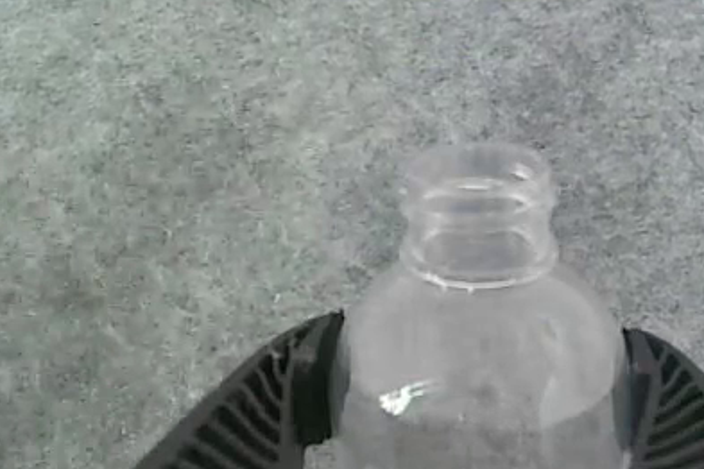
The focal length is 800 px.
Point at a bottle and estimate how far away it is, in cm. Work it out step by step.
Pixel: (480, 409)
Endpoints: (332, 394), (627, 394)
Apparent size = 627 - 332 = 295 px
True size ~ 4.5 cm
Depth = focal length * true size / apparent size = 800 * 4.5 / 295 = 12.2 cm
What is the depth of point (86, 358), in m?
0.258
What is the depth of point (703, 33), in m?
0.304
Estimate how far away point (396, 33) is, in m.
0.305
